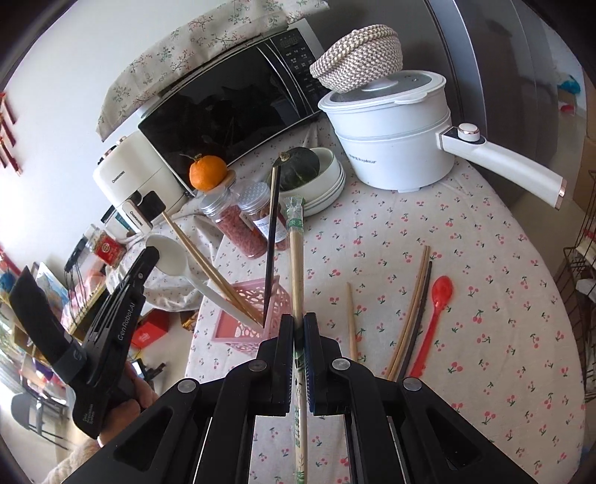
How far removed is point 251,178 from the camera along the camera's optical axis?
58.0 centimetres

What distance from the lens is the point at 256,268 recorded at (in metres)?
0.42

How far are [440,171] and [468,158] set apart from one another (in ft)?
0.25

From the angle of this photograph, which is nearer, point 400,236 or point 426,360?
point 426,360

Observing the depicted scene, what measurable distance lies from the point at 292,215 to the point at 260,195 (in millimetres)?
215

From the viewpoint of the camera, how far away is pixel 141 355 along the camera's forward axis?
92.5cm

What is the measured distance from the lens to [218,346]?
35.0cm

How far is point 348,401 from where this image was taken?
0.06 metres

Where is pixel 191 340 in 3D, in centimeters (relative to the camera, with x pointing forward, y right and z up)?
(83.1, -44.6, -32.5)

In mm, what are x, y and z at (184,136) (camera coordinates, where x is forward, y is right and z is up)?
(428, -268, 292)

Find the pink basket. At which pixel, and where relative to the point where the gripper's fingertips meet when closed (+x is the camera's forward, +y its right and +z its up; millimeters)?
(279, 294), offset (114, -22, 1)

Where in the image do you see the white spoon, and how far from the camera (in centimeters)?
(175, 261), 20.9 centimeters

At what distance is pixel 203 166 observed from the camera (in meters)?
0.40

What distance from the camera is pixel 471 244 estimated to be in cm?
25.2

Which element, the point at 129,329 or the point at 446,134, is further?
the point at 446,134

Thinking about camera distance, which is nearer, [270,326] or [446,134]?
[270,326]

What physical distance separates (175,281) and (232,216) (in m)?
0.43

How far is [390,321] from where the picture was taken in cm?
25.5

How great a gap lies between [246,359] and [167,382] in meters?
0.73
